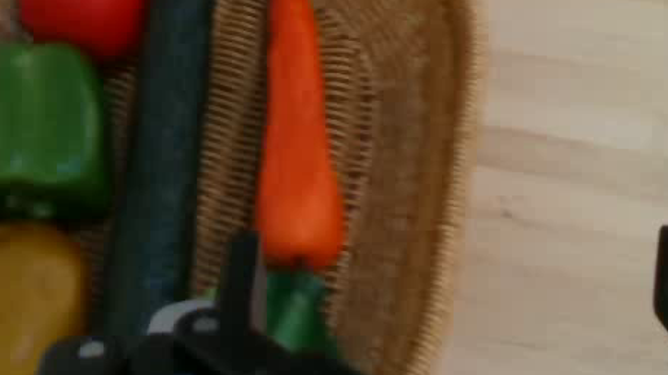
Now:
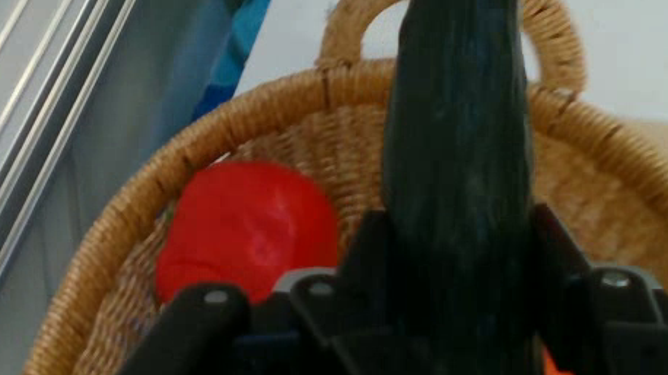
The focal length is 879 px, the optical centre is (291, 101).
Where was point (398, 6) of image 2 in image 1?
out of view
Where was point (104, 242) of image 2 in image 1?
out of view
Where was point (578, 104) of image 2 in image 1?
out of view
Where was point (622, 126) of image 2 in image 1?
out of view
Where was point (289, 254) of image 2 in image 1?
out of view
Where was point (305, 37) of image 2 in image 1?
out of view
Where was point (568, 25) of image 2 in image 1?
out of view
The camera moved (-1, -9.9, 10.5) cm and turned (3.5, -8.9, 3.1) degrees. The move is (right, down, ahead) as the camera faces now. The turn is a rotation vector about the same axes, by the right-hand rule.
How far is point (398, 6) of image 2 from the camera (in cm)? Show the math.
Match in image 1: out of view, so can't triangulate
Depth ≈ 50.0 cm
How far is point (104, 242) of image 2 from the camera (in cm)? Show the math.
Match in image 1: out of view, so can't triangulate
Depth ≈ 35.9 cm
